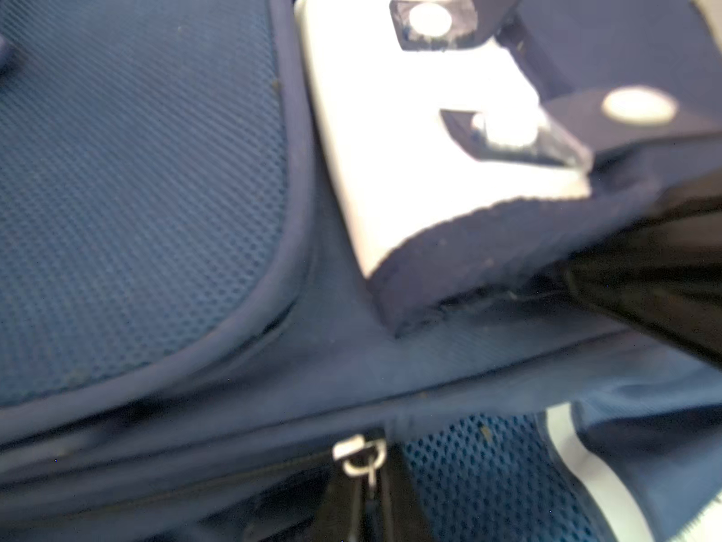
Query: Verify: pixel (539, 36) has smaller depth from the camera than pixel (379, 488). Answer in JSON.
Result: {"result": false}
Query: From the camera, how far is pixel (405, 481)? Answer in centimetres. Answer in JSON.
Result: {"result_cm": 6.9}
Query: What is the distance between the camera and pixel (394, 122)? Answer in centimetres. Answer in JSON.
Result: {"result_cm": 7.5}
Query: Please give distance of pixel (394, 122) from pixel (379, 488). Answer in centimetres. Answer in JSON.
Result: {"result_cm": 8.3}
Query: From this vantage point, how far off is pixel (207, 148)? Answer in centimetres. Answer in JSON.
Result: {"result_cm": 6.8}
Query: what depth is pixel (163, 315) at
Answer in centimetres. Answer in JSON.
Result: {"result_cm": 5.6}
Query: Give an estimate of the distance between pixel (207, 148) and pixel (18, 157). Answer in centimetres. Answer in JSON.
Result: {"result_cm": 4.8}
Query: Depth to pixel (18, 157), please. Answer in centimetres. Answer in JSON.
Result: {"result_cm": 7.4}
